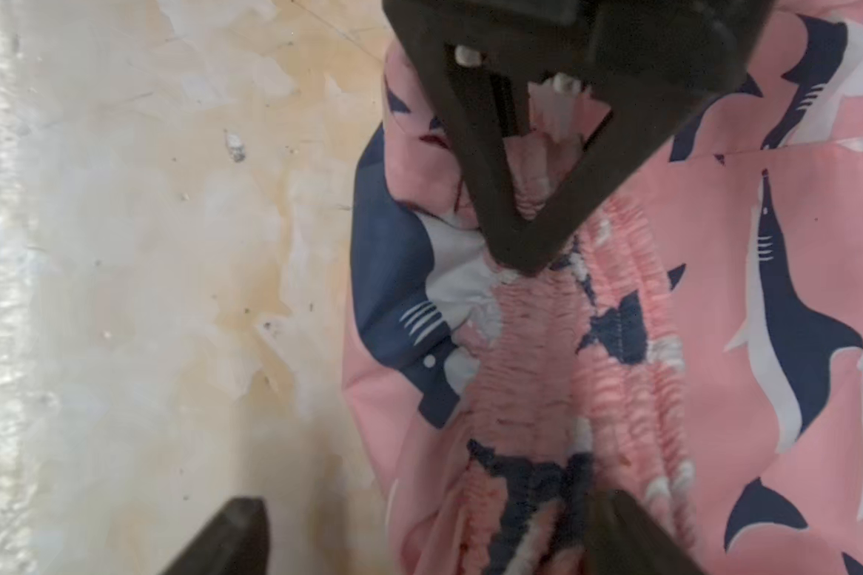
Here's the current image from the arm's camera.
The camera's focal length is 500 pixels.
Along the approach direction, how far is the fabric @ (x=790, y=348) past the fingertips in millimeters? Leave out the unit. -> 99
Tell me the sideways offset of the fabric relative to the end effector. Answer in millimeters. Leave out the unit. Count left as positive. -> -145
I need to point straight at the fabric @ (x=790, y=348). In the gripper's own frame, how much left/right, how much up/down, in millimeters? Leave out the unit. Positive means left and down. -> (-145, 31)
